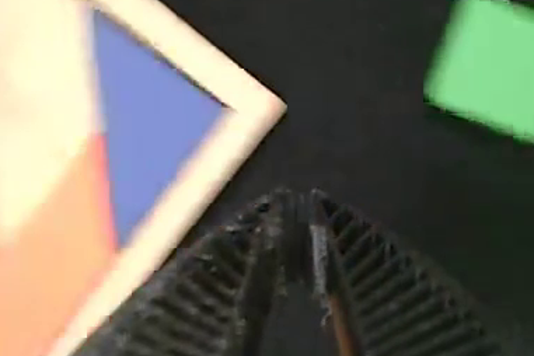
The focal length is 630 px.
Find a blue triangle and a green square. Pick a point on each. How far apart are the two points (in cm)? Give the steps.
Blue triangle: pixel (157, 114), depth ≈ 18.2 cm
Green square: pixel (503, 58), depth ≈ 19.2 cm
Difference across the image ≈ 10.3 cm
Depth difference = 19.2 - 18.2 = 1.0 cm
Total distance = √(difference across the image² + depth difference²) = √(10.3² + 1.0²) = 10.3 cm
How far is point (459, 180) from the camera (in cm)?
20.0
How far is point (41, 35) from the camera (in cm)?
17.8
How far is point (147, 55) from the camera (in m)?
0.182
